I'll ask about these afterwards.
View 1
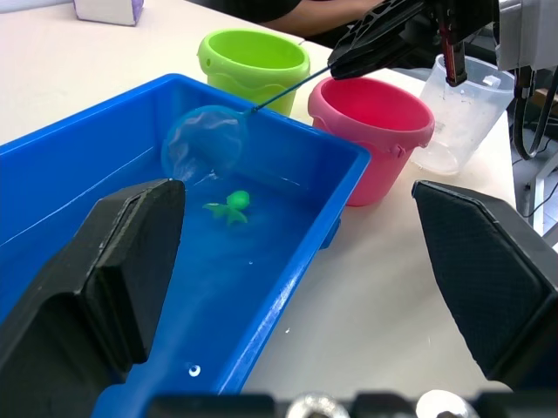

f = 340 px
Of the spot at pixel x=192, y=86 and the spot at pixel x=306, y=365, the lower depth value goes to the spot at pixel x=306, y=365.
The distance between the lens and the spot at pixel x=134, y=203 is 7.0 centimetres.
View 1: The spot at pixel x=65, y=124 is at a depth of 22.3 centimetres.
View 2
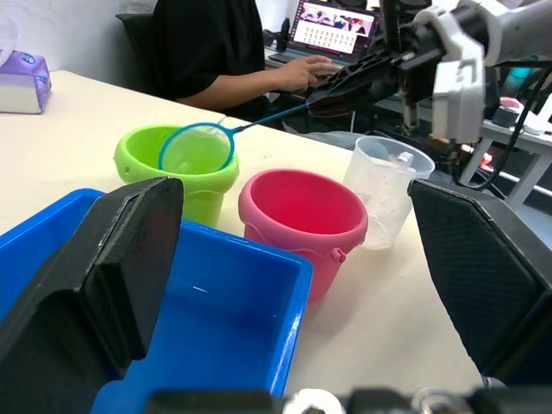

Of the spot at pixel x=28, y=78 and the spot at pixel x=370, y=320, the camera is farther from the spot at pixel x=28, y=78.
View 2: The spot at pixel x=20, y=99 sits 54.0 centimetres from the camera.
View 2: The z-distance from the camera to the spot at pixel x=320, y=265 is 26.2 centimetres.
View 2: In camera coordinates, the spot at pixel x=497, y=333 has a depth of 6.4 centimetres.
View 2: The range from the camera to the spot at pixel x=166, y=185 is 8.5 centimetres.
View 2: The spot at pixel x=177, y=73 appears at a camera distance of 89.5 centimetres.
